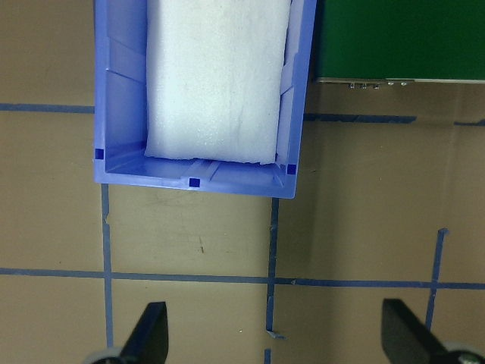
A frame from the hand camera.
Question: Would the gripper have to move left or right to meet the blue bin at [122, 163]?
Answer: left

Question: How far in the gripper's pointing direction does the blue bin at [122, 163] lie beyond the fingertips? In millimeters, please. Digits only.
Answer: 234

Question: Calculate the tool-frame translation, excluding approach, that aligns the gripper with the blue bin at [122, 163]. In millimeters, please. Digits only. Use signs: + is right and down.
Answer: -149, -53

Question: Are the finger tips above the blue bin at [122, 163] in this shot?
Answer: no

